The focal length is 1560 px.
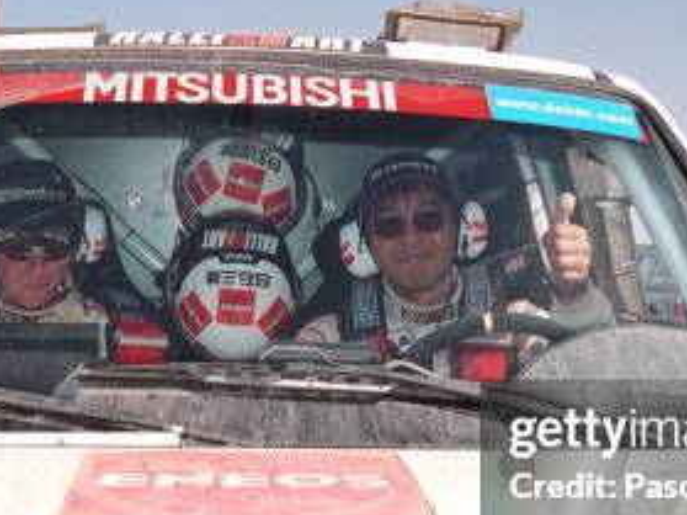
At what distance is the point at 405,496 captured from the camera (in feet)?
6.85

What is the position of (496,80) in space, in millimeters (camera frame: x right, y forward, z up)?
(293, 3001, 340)

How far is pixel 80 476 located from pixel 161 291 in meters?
1.20

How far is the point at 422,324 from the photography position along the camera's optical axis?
10.8ft

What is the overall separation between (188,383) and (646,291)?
3.46 feet

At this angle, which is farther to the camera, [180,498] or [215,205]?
[215,205]

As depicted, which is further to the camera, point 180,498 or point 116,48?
point 116,48

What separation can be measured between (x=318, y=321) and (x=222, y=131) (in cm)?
46

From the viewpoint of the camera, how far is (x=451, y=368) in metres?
2.88

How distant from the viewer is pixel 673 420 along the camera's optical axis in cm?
240

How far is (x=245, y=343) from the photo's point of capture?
116 inches

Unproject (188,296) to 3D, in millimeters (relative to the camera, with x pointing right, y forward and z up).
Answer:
(-319, 3204, -81)

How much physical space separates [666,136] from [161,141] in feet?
3.30

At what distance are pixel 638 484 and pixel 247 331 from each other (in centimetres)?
103

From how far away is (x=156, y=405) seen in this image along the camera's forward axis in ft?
7.81

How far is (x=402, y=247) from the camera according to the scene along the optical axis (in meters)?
3.44

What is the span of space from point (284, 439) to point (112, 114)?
0.94 metres

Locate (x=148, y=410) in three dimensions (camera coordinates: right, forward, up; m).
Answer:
(-0.30, 2.37, -0.23)

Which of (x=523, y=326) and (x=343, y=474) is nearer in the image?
(x=343, y=474)

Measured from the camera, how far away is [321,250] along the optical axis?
136 inches

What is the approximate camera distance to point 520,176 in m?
3.25
